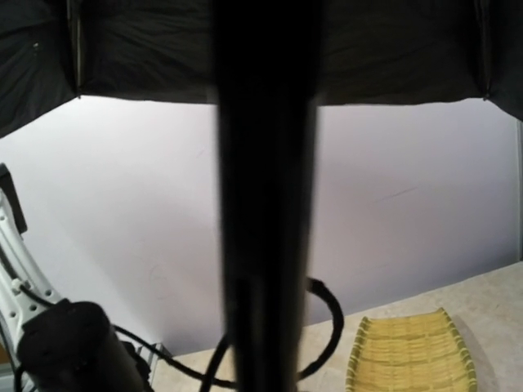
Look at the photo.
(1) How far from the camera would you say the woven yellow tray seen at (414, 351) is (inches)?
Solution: 22.1 in
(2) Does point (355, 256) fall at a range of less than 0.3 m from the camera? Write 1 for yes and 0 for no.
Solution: 0
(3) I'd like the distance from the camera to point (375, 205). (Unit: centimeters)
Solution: 68.3 cm
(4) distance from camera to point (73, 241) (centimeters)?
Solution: 69.2 cm
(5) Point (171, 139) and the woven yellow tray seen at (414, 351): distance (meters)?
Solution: 0.482 m
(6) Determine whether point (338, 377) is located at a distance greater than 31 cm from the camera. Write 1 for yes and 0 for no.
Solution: 1
